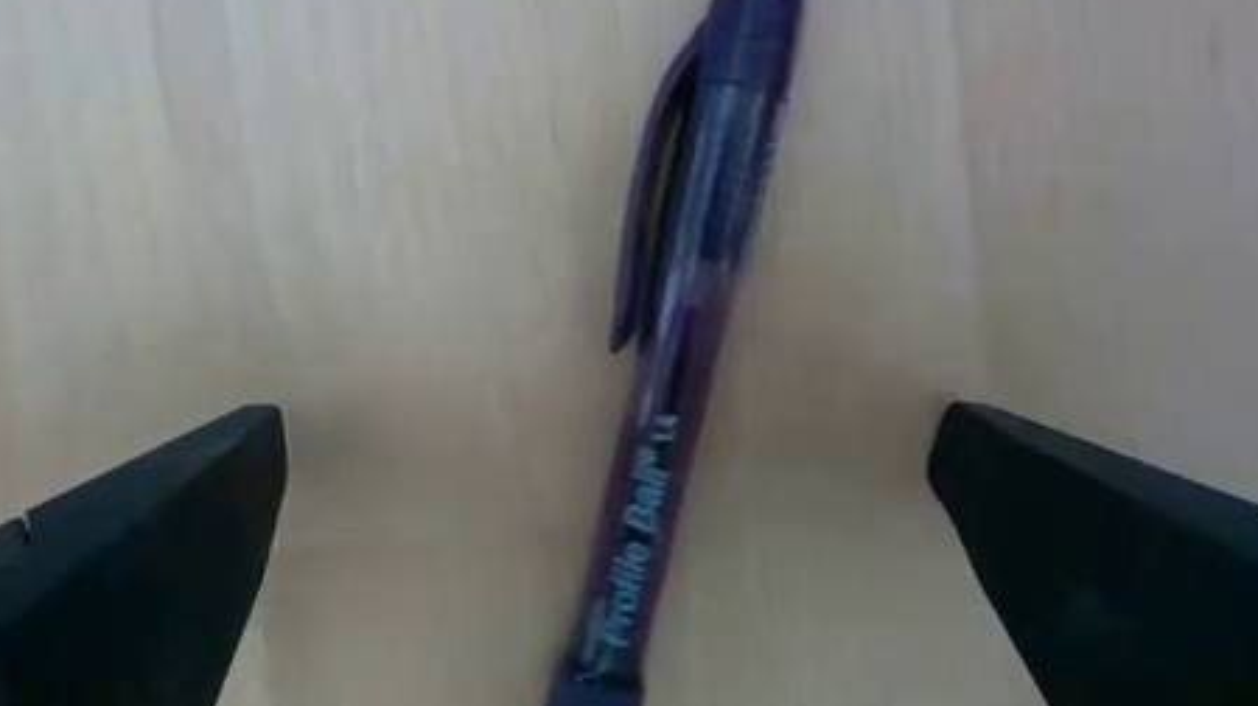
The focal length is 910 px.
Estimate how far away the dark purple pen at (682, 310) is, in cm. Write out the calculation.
True size ≈ 1.2 cm
Edge pixels: (617, 295), (723, 320)
Size in pixels = √((723 - 617)² + (320 - 295)²) = 109 px
Depth = focal length · true size / size in pixels = 910 · 1.2 / 109 = 10.0 cm
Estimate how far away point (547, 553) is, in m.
0.109
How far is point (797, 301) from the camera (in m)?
0.105
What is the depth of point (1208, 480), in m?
0.104
